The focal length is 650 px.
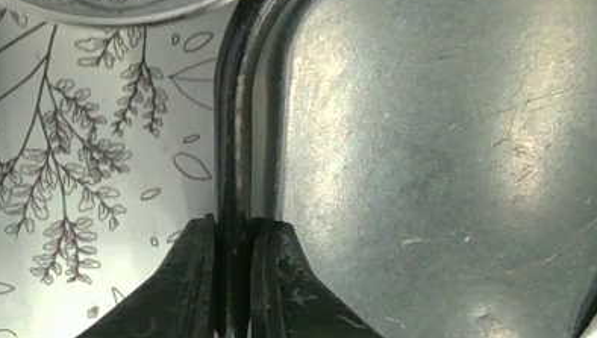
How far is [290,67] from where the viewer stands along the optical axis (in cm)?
14.1

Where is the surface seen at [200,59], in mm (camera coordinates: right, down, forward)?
(-21, -23, 135)

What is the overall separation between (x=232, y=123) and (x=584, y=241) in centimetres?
10.3

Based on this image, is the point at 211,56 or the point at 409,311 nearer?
the point at 211,56

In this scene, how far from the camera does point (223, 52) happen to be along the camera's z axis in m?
0.13

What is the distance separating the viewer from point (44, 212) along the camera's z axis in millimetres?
142

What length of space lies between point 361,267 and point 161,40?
0.250 ft

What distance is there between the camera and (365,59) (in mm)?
144

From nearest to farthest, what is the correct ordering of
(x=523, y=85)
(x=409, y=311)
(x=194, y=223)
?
(x=194, y=223) < (x=523, y=85) < (x=409, y=311)

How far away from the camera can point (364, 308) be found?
0.17 meters

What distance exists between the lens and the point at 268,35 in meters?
0.13

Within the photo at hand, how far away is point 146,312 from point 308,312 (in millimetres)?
22

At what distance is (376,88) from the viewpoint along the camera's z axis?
148 mm

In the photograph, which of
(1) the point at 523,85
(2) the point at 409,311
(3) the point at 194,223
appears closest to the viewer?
(3) the point at 194,223

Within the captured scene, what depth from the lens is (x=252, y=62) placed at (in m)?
0.13

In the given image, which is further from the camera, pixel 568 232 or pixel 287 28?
pixel 568 232

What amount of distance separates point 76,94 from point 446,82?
8.2cm

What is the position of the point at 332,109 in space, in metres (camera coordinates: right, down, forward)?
(0.007, -0.013, 0.148)

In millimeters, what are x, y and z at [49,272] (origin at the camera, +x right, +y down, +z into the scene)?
(-58, 24, 149)

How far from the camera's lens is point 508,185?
0.17m

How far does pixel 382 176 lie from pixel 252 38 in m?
0.05

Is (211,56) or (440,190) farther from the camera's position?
(440,190)

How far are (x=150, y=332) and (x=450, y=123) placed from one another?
9.7 centimetres
